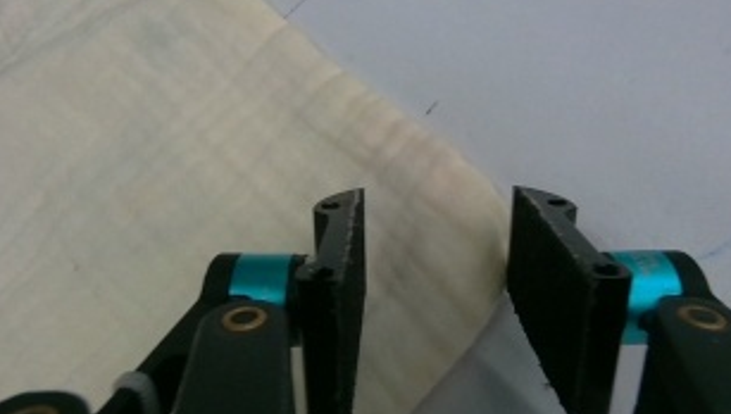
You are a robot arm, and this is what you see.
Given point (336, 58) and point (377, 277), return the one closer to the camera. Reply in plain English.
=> The nearer one is point (377, 277).
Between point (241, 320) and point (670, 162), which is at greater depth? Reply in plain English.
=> Point (670, 162).
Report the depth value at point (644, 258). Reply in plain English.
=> Roughly 3.0 inches from the viewpoint.
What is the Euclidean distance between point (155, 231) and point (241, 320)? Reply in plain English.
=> roughly 2.8 inches
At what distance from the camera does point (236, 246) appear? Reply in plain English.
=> It's 4.9 inches away.
